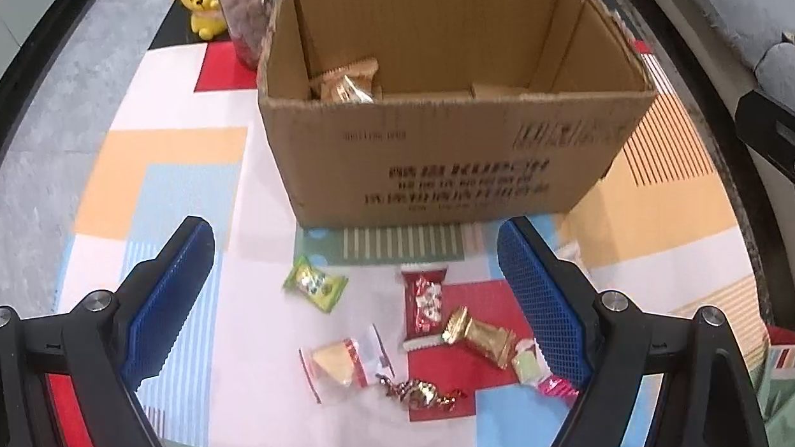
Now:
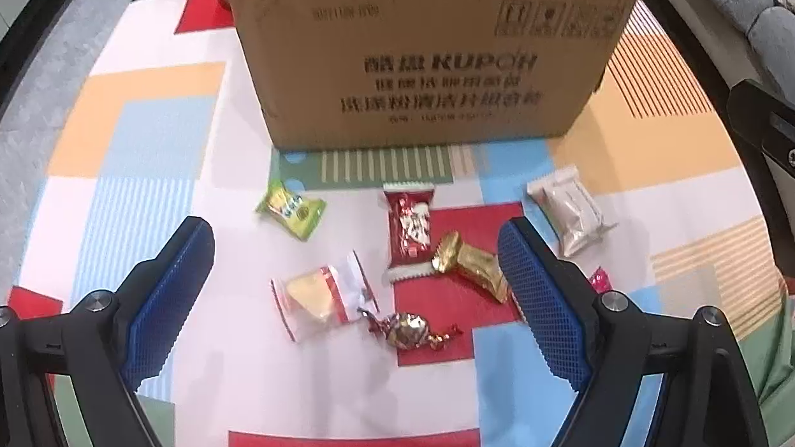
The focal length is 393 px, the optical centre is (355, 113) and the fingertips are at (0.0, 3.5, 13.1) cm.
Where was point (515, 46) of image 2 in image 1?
[530, 155]
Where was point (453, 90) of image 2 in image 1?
[469, 188]
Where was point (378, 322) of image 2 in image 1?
[393, 386]
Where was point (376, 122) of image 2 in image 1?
[396, 210]
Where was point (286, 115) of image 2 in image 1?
[312, 204]
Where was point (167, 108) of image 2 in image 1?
[192, 174]
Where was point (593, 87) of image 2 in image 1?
[600, 176]
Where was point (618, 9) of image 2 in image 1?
[631, 119]
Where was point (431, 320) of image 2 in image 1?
[440, 385]
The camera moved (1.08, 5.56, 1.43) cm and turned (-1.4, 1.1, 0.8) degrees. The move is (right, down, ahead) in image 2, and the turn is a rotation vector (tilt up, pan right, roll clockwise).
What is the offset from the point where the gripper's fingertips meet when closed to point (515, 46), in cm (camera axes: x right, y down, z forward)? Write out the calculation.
In image 1: (530, 155)
Lens distortion: too large to triangulate
Depth ~ 20.5 cm
Right of the camera ~ 8.9 cm
Down from the camera ~ -3.8 cm
Offset = (right, down, depth) - fingertips = (8.9, -3.8, 20.5) - (0.0, 3.5, 13.1) = (8.9, -7.3, 7.4) cm
Would the fingertips close on that exact spot? no
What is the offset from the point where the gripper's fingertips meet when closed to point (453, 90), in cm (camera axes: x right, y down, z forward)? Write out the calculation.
In image 1: (469, 188)
Lens distortion: small
With the camera's turn undone = (469, 188) rotated by (1.4, -1.1, -0.8) degrees = (461, 176)
Shift in y = 176 - 90 = 86 px
Pixels from centre = 176 - 113 = 63 px
Depth = (focal length * move down - pixels from centre * move ahead) / shift = (393 * 5.56 - 63 * 1.43) / 86 = (2185.08 - 90.09) / 86 = 2094.99 / 86 = 24.4 cm
Right of the camera = (x - centre x) * depth / focal length = (453 - 355) * 24.4 / 393 = 6.1 cm
Down from the camera = (y - centre y) * depth / focal length = (90 - 113) * 24.4 / 393 = -1.4 cm
Offset = (right, down, depth) - fingertips = (6.1, -1.4, 24.4) - (0.0, 3.5, 13.1) = (6.1, -4.9, 11.3) cm
Would the fingertips close on that exact spot? no
